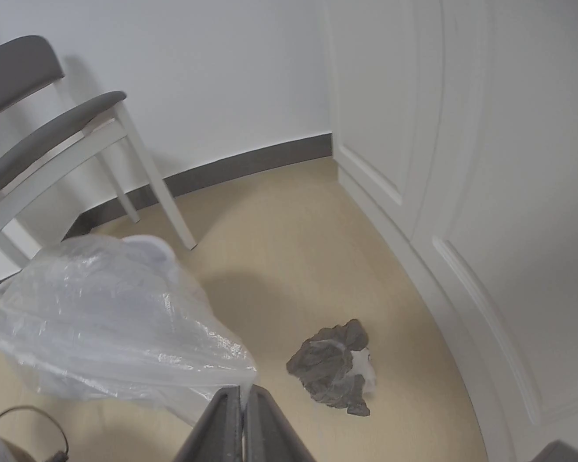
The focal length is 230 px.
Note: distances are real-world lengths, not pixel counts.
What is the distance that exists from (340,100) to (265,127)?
0.34m

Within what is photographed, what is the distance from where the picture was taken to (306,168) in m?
0.89

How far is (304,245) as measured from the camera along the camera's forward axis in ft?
1.88

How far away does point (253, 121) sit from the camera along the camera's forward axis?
31.16 inches

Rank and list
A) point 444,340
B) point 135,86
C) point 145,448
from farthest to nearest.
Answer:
point 135,86
point 444,340
point 145,448

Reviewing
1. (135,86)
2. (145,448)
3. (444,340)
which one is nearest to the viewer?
(145,448)

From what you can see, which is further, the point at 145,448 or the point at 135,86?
the point at 135,86

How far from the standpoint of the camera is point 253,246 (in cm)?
58.9

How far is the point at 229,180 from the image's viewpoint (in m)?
0.90

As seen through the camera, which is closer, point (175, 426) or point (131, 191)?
point (175, 426)

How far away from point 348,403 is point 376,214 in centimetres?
44.1

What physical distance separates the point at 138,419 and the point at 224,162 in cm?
84.7

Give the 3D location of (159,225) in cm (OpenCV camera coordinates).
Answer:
(-45.5, -3.2, 73.0)

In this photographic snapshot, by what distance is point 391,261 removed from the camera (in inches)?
20.13

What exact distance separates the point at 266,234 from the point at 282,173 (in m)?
0.34

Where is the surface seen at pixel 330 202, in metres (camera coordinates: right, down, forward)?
(0.127, -0.088, 0.705)

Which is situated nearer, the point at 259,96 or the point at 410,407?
the point at 410,407

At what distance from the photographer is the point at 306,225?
0.63 m

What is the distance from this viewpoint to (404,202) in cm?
42.3

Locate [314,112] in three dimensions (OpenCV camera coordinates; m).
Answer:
(0.107, -0.436, 0.826)

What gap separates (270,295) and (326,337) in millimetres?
246

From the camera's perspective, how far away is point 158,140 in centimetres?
72.5

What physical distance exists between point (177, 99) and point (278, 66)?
0.35m
